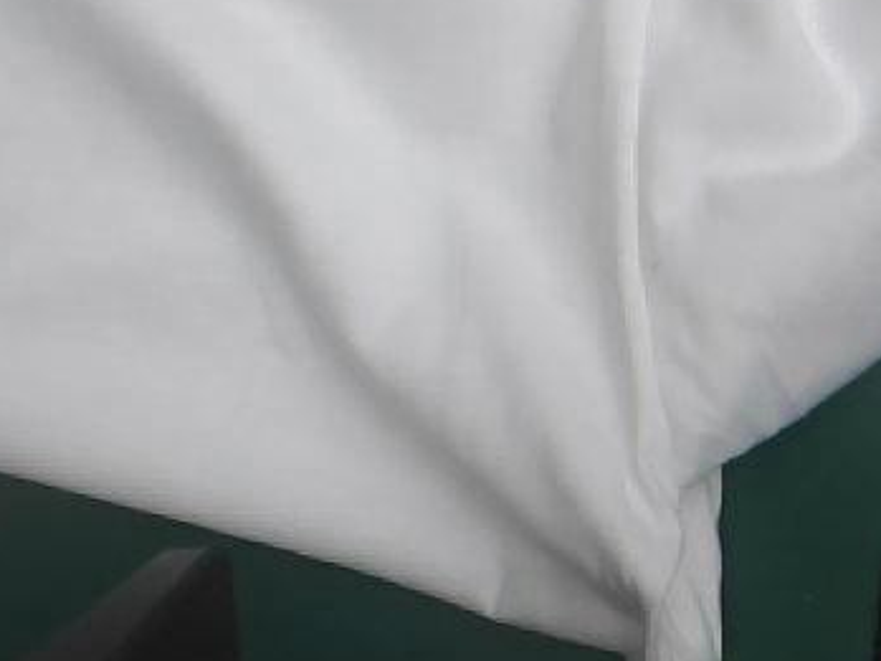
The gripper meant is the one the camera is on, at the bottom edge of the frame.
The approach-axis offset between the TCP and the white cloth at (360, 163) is 17.8 centimetres.
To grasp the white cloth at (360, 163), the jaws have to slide left.
